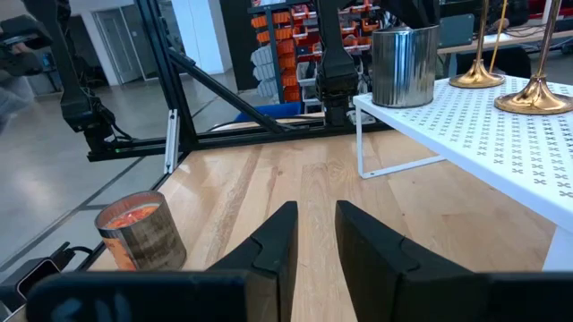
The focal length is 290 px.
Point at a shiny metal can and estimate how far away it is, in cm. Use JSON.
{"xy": [405, 46], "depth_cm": 32.7}
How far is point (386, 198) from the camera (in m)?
0.428
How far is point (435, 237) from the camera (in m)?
0.342
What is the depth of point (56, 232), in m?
1.981
